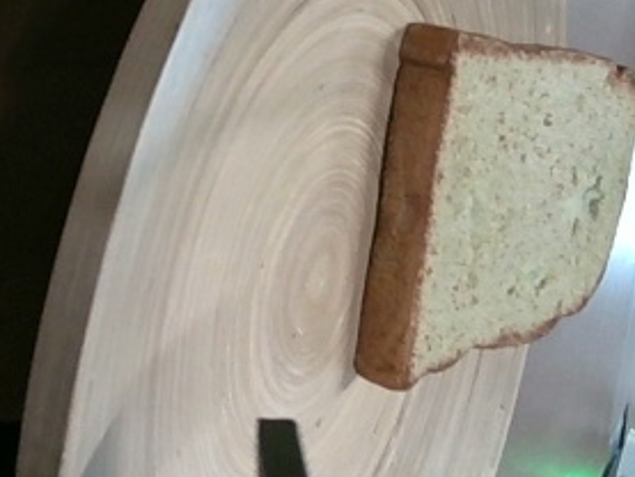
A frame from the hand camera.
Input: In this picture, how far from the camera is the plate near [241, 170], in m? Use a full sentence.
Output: Measured from the camera, the plate near [241, 170] is 0.205 m away.
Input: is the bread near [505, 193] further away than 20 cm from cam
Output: yep
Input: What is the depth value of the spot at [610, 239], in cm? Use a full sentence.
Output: The spot at [610, 239] is at a depth of 38.8 cm.
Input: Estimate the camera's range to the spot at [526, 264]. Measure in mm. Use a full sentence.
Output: The depth of the spot at [526, 264] is 337 mm.
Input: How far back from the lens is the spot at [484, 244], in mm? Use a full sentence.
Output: From where the picture was taken, the spot at [484, 244] is about 313 mm away.
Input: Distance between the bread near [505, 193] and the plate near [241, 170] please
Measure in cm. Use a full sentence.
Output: The segment joining the bread near [505, 193] and the plate near [241, 170] has a length of 13.5 cm.
